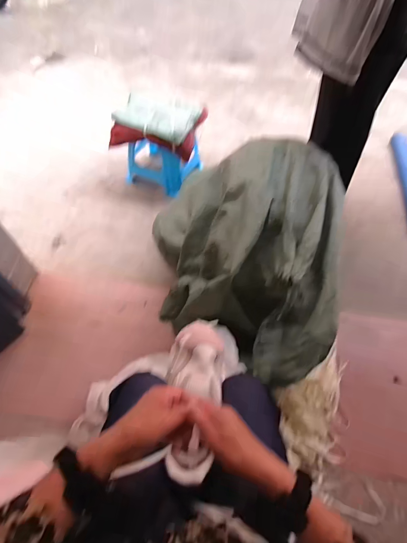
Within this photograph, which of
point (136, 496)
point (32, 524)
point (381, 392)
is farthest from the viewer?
point (381, 392)

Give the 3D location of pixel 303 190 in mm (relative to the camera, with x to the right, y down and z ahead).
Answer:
(309, -250, 917)

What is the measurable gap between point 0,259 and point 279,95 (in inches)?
85.01

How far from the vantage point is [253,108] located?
2.118 m

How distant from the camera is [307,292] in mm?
834

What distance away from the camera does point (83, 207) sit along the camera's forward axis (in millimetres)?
1400

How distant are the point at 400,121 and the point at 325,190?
1683 mm

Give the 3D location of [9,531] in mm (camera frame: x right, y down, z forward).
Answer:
(-183, 245, 280)

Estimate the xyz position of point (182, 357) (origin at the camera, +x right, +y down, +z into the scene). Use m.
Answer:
(-0.043, 0.172, 0.593)

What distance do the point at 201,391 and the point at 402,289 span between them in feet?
3.711

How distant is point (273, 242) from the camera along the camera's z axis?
84.1cm

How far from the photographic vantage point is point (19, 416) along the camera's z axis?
854mm

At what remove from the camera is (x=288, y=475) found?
1.093 feet

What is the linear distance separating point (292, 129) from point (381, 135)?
66.2 cm

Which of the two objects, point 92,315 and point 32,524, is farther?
point 92,315

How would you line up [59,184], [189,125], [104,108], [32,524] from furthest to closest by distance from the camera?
1. [104,108]
2. [59,184]
3. [189,125]
4. [32,524]

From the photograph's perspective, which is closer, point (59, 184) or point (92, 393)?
point (92, 393)

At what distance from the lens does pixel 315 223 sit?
2.738 feet

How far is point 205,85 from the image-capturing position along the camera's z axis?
230.7cm

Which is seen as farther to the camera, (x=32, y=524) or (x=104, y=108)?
(x=104, y=108)

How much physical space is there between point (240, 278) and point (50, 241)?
932 mm

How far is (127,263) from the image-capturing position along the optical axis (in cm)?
120.1

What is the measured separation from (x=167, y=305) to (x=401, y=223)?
123.1 cm
